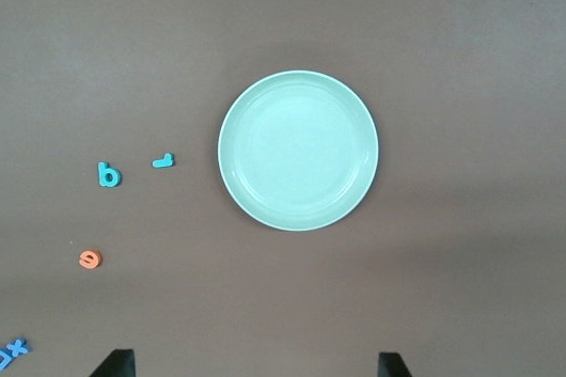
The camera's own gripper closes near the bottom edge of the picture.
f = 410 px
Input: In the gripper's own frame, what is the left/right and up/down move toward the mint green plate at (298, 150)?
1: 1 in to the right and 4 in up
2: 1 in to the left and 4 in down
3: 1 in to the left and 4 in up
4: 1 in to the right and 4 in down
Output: 1
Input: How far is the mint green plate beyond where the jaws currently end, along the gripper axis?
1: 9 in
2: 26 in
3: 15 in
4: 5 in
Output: 3
